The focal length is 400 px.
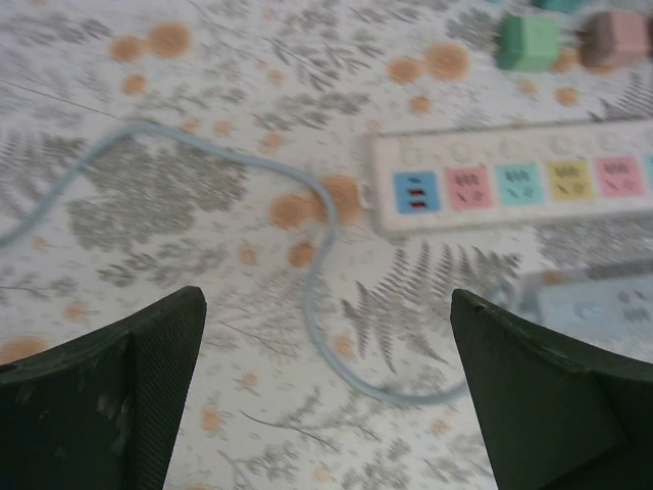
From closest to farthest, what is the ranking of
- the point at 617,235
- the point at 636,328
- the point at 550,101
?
the point at 636,328 → the point at 617,235 → the point at 550,101

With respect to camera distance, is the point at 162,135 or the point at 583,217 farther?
the point at 162,135

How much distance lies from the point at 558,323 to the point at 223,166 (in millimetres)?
299

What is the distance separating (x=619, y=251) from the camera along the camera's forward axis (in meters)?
0.341

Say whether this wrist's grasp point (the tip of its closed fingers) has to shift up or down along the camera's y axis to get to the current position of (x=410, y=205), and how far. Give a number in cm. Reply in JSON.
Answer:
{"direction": "up", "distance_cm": 5.0}

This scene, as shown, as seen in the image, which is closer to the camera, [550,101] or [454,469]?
[454,469]

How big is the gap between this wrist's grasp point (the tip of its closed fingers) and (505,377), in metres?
0.067

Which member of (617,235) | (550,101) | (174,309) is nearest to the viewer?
(174,309)

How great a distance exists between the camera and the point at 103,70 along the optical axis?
1.207 feet

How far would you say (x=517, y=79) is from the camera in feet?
1.225

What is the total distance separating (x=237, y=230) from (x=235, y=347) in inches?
3.81

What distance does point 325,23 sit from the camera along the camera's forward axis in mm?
382

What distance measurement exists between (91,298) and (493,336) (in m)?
0.321

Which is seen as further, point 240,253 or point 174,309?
point 240,253

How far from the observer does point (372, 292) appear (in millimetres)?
331

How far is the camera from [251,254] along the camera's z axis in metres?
0.335

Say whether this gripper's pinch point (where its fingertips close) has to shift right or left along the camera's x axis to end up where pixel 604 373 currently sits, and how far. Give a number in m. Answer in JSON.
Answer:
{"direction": "right", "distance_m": 0.050}

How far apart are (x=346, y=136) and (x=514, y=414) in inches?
11.65

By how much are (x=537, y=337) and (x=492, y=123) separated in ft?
1.041

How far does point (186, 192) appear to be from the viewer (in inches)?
13.59

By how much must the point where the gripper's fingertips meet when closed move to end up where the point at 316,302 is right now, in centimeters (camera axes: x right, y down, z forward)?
(-0.6, 2.8, 17.9)

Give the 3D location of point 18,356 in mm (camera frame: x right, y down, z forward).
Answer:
(-243, 89, 316)

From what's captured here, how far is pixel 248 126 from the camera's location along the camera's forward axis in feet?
1.177

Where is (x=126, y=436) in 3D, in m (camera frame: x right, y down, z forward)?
(-0.045, 0.044, 0.092)

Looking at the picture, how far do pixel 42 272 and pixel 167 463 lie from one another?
0.288 meters

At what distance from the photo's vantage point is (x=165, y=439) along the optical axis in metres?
0.114

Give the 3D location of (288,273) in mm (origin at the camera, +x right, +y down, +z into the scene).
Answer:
(-28, 23, 333)
